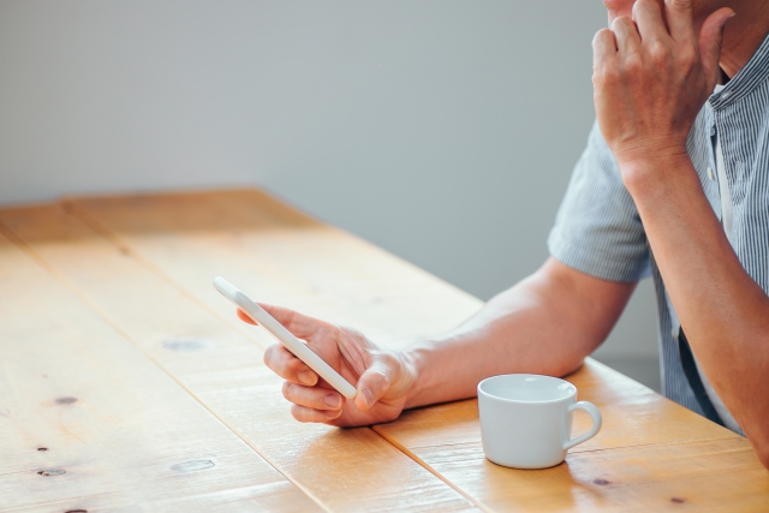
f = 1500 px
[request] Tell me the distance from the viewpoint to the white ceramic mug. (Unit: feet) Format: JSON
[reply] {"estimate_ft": 3.8}
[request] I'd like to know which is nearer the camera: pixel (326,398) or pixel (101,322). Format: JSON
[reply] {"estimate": "pixel (326,398)"}
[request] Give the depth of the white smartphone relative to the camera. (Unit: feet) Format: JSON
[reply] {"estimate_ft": 3.9}
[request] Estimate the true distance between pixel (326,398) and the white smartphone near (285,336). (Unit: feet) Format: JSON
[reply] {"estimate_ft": 0.2}
